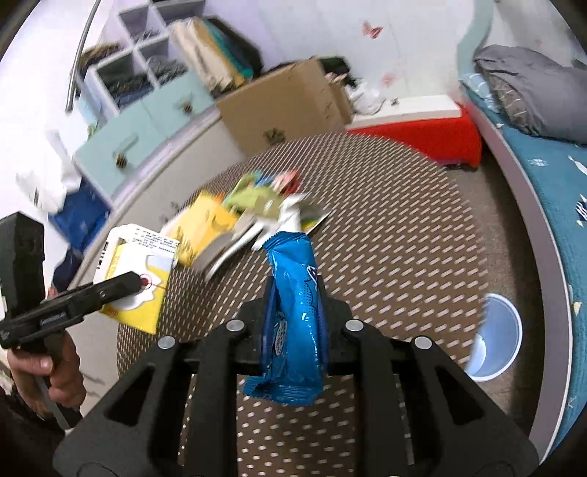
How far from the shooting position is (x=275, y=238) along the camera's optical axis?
121 millimetres

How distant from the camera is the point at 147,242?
0.179m

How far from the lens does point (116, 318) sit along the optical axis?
0.137 metres

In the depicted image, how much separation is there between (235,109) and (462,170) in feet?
4.334

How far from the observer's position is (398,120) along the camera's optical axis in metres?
1.052

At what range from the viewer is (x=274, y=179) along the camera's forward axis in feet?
1.097

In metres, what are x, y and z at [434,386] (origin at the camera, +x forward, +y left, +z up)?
(0.042, -0.040, -0.045)

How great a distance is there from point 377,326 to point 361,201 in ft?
0.481

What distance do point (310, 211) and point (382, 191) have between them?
89 mm

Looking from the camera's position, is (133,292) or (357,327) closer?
(357,327)

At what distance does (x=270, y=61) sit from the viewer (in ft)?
3.972

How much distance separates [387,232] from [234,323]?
0.582 feet

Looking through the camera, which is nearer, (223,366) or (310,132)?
(223,366)

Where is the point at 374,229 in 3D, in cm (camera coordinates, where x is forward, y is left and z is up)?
(21.9, -8.2, -0.3)

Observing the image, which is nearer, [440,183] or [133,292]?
[133,292]

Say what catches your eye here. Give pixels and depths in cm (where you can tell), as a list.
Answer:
- cardboard box [286, 106]: 83.0 cm
- pale blue round bin [495, 338]
- blue snack wrapper [294, 316]: 9.1 cm

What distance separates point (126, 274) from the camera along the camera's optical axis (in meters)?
0.149

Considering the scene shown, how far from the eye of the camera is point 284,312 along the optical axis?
9.5 centimetres
